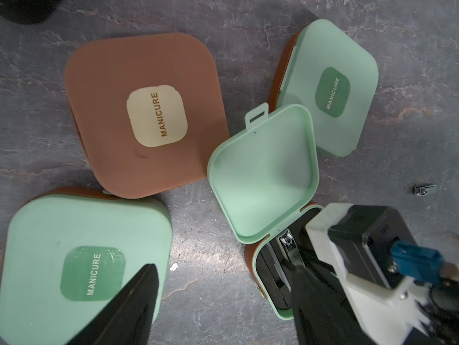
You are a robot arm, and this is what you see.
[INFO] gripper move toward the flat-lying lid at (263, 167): right 38 mm / up 10 mm / forward 95 mm
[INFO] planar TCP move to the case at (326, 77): right 102 mm / up 77 mm
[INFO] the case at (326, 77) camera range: 187 mm
